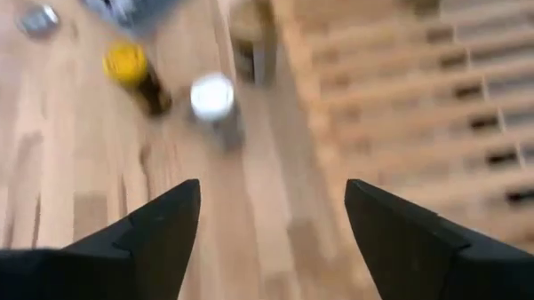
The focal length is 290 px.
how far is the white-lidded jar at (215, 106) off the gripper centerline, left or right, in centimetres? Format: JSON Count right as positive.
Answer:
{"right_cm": -4.5}
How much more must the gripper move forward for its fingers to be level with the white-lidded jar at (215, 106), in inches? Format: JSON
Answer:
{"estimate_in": 7.5}
